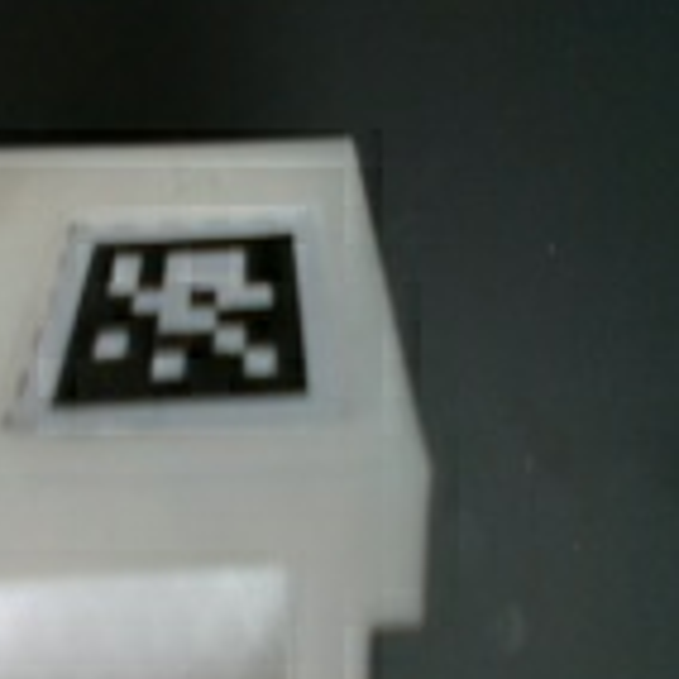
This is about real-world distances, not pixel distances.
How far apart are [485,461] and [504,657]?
31 millimetres

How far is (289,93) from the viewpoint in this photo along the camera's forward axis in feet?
0.462

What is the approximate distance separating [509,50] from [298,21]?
0.039m

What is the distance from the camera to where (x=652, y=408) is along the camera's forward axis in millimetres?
165

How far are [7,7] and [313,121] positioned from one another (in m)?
0.056

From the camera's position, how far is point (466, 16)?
141 mm

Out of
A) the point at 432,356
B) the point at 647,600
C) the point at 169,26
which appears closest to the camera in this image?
the point at 169,26

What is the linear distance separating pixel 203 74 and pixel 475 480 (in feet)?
0.246

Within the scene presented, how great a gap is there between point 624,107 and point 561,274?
0.068 feet

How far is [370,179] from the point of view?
0.147m

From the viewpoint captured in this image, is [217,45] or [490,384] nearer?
[217,45]

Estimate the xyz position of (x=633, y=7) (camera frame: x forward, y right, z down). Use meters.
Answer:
(0.145, 0.053, -0.034)

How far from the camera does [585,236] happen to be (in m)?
0.154

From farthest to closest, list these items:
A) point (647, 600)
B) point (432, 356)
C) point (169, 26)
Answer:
1. point (647, 600)
2. point (432, 356)
3. point (169, 26)

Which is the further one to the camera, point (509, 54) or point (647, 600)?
point (647, 600)

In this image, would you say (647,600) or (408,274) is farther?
(647,600)

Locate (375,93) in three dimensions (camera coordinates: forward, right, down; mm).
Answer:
(143, 7, -26)

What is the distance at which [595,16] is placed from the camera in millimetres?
144

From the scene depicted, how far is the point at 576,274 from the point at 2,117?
0.368ft

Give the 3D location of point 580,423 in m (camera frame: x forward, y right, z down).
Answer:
(0.164, 0.051, 0.010)

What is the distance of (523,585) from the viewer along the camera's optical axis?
0.173m

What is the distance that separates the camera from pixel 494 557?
0.559 feet

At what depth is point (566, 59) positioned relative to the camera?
14.5cm
